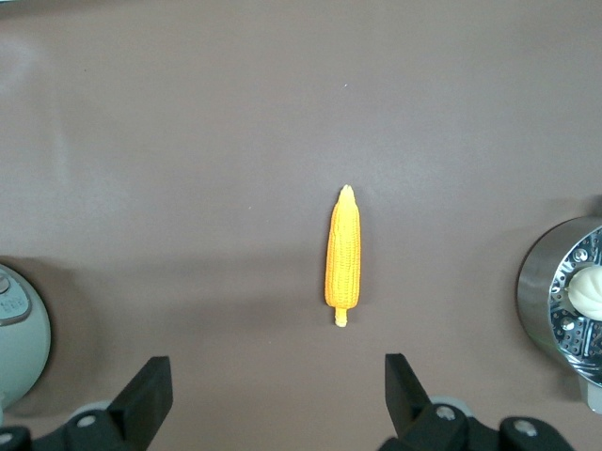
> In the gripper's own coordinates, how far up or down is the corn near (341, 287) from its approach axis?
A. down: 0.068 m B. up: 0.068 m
A.
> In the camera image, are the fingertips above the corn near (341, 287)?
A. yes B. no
B.
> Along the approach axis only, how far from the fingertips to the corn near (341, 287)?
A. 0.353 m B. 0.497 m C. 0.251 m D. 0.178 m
A.
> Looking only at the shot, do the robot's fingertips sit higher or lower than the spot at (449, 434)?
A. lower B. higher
B.
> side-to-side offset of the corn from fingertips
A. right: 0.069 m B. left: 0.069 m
A.
